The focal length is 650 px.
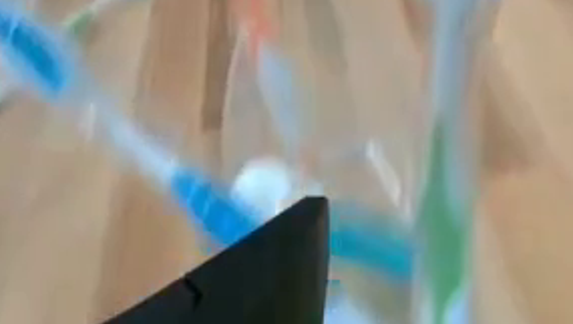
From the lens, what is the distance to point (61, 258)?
0.331 meters

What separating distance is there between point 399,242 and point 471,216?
37mm

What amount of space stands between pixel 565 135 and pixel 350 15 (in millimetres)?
180

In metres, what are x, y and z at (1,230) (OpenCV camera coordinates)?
(-0.138, 0.033, 0.356)

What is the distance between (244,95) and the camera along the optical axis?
0.392 m

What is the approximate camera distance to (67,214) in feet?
1.158

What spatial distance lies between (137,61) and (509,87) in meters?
0.243

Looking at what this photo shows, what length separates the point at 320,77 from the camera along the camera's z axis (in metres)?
0.388

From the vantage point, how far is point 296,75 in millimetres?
396

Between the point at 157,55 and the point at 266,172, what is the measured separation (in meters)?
0.267

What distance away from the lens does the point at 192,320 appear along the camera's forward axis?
2.70 inches

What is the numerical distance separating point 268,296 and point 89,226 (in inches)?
11.12

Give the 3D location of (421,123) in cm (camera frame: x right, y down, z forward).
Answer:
(7.2, -2.0, 33.8)

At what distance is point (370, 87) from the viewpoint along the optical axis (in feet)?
1.216

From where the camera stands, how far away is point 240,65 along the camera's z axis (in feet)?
1.367

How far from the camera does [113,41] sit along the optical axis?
1.556 feet

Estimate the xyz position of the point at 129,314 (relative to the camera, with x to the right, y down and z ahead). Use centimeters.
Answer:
(-1.5, 1.5, 7.1)
